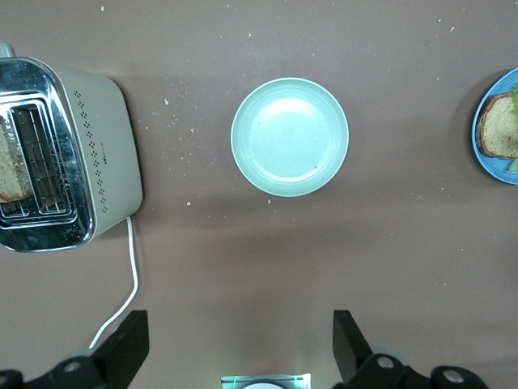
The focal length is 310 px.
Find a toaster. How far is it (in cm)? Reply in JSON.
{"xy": [65, 119], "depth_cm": 38.3}
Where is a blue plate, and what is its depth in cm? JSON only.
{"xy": [290, 130], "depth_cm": 54.2}
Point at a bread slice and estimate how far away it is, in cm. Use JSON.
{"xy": [497, 138], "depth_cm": 50.2}
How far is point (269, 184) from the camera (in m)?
0.561
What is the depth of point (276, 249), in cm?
60.3
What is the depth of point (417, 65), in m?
0.514
